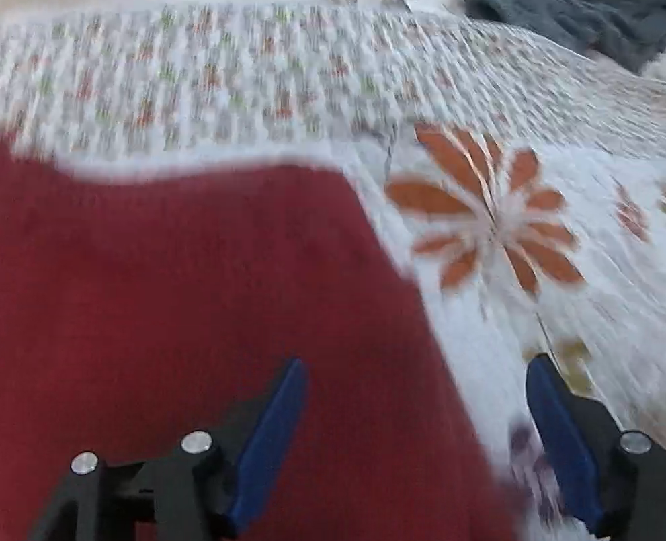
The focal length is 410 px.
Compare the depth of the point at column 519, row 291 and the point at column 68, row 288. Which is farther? I'd go with the point at column 519, row 291.
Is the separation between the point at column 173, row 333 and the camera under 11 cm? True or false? False.
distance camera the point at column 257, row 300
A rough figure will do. The point at column 257, row 300 sits about 20 cm away.
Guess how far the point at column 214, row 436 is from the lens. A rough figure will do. Roughly 9 cm from the viewpoint.
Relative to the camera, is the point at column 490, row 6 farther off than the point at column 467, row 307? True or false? True.
